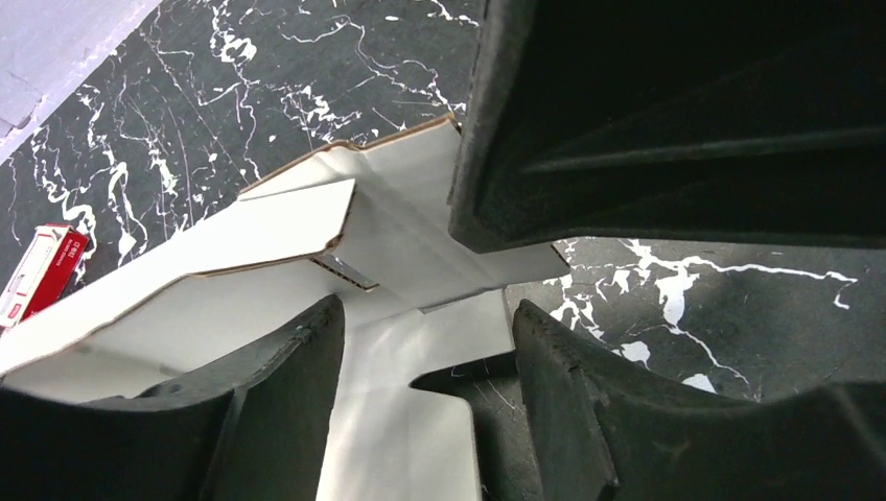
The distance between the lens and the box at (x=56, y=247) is 29.4 cm.
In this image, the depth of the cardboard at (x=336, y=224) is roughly 8.6 cm.
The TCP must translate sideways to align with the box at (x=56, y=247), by 24.7 cm to the left.
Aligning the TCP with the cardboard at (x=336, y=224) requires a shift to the left.
